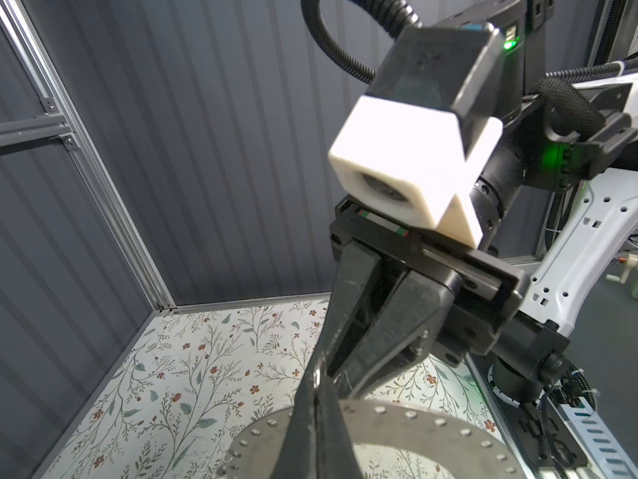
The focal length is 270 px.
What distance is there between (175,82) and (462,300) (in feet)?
1.976

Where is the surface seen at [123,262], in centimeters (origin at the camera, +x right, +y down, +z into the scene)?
(-48.8, 5.3, 66.2)

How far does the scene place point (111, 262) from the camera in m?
0.629

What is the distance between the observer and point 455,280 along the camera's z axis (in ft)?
0.396

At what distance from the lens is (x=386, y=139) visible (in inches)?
2.88

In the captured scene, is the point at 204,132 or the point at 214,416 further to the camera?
the point at 204,132

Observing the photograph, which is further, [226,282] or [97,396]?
[226,282]

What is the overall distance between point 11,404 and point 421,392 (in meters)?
0.661

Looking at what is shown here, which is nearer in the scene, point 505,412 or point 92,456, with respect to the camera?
point 505,412

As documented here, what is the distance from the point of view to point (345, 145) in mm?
83

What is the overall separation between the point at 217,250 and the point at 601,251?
2.290 feet

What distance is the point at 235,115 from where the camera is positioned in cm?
53.9

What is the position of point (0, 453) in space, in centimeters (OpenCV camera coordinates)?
(-48.8, 30.5, 40.3)

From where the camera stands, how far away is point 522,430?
0.378 metres

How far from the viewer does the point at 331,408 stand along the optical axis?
0.254 feet

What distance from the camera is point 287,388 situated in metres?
0.485

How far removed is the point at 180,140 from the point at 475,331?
2.026 feet
